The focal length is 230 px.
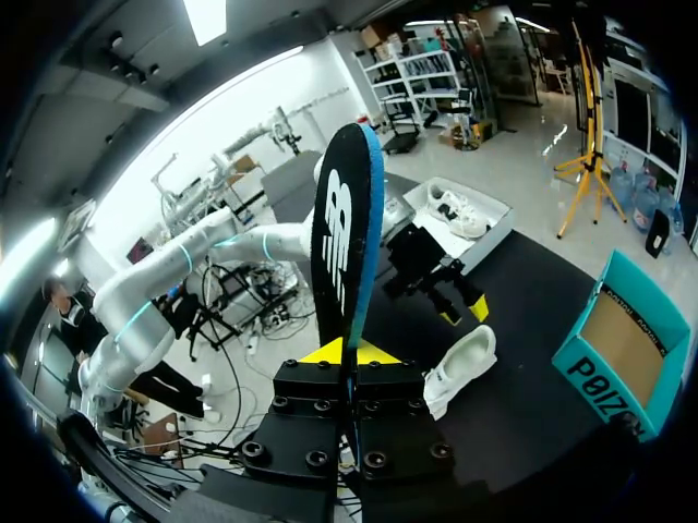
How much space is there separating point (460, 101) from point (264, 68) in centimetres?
360.9

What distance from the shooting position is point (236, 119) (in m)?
3.49

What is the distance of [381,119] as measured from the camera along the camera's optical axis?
4549 millimetres

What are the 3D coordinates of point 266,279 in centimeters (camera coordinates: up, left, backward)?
(-22.6, 84.7, -221.6)

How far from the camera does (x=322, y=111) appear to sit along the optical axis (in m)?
4.14

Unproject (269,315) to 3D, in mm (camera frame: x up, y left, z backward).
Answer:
(-525, 727, -1947)

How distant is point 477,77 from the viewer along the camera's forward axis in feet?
6.86

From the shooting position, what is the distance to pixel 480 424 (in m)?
0.34

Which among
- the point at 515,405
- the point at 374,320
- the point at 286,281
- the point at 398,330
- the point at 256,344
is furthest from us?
the point at 286,281

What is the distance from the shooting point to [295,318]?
1.84 meters

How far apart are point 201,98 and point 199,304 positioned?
148.09 inches

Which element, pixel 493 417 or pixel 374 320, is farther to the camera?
pixel 374 320

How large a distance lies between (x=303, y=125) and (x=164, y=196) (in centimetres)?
309.1

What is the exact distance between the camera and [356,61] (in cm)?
361.7

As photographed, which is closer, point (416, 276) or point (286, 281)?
point (416, 276)

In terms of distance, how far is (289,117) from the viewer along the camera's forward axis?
3.35 meters

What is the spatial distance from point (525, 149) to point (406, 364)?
336.2 centimetres

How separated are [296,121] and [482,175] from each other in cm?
324.7

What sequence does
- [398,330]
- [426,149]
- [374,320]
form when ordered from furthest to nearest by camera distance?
1. [426,149]
2. [374,320]
3. [398,330]

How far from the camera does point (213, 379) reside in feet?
5.58

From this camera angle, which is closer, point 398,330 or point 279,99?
point 398,330

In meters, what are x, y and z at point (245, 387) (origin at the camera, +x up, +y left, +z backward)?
(-1.062, 0.853, -1.525)

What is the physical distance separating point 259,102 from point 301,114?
1.00m
